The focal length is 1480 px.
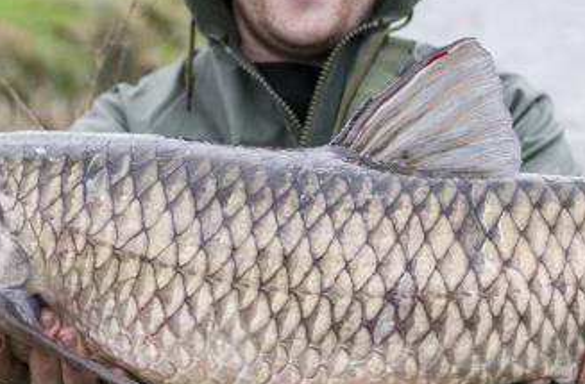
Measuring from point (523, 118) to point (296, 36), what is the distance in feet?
1.71

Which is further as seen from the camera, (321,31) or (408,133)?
(321,31)

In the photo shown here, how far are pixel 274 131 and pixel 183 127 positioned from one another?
19 centimetres

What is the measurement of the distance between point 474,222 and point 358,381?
0.30 meters

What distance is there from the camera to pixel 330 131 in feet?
10.2

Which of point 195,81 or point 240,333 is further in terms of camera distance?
point 195,81

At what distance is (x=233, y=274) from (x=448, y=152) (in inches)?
15.6

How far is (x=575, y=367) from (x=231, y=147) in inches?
25.4

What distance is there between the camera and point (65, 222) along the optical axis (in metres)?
2.26

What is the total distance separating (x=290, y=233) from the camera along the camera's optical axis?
2265mm

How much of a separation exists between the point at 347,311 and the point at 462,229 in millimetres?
218

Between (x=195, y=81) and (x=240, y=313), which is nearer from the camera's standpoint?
(x=240, y=313)

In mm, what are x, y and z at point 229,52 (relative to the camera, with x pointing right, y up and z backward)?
(-134, 299, -3170)

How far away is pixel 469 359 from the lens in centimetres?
230

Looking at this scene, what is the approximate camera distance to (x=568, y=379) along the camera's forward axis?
7.74 ft

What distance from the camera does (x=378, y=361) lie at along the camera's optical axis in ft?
7.52

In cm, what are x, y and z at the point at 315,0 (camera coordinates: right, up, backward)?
(5, 41, -317)

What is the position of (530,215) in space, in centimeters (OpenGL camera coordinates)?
(37, -4, -230)

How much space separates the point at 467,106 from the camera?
7.76ft

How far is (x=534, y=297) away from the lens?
230 cm

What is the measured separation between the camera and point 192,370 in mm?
2282
